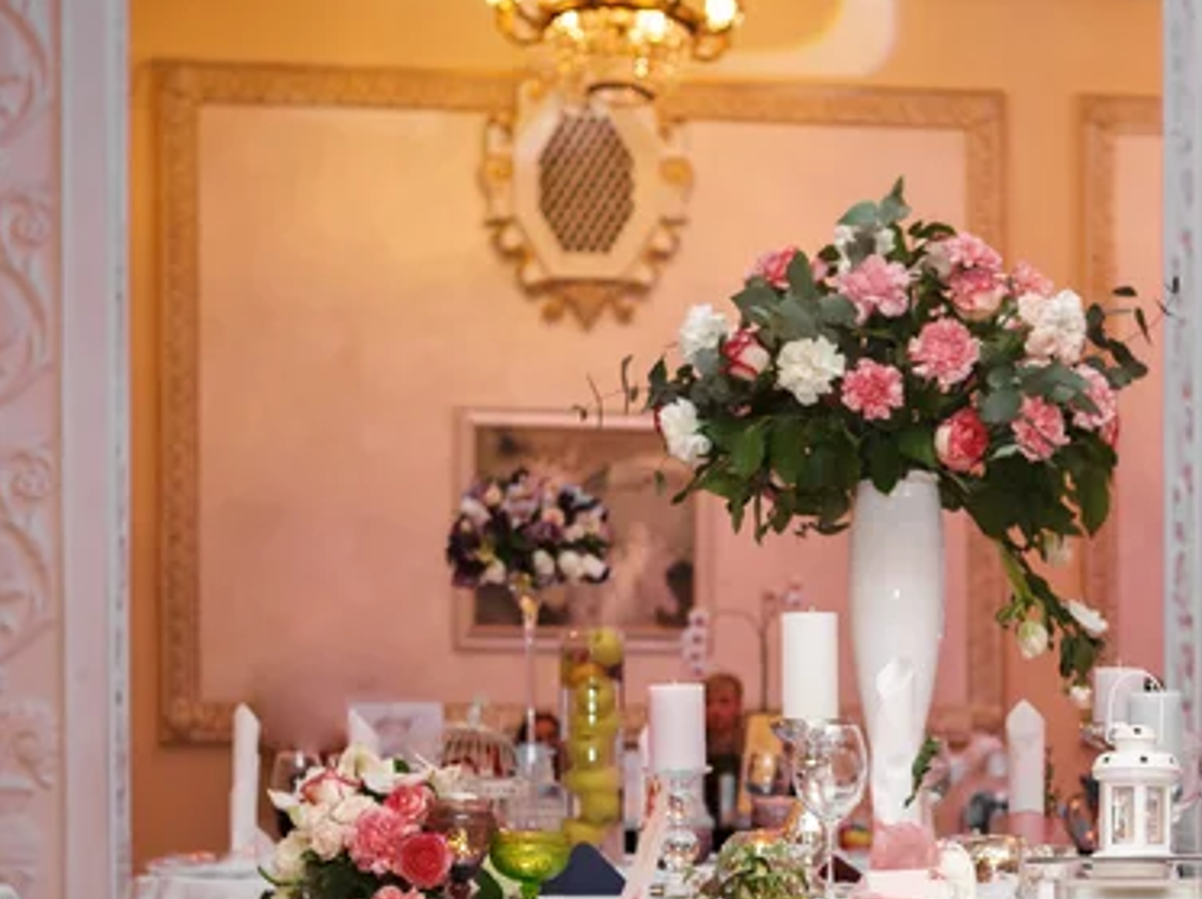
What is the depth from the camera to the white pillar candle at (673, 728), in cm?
427.0
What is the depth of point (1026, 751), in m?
4.797
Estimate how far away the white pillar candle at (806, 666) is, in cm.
403.1
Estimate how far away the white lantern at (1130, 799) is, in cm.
350.6
